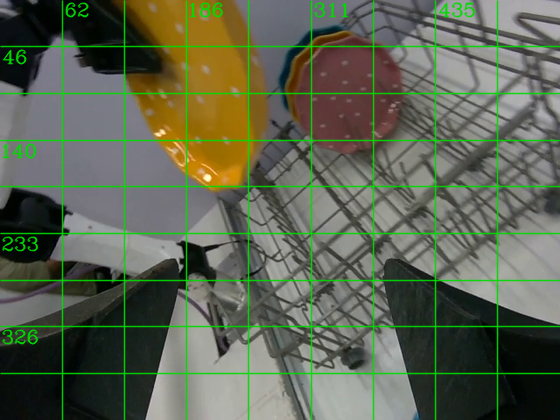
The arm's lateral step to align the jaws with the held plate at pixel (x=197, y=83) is 6cm to the left.
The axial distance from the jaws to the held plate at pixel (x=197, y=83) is 16cm.
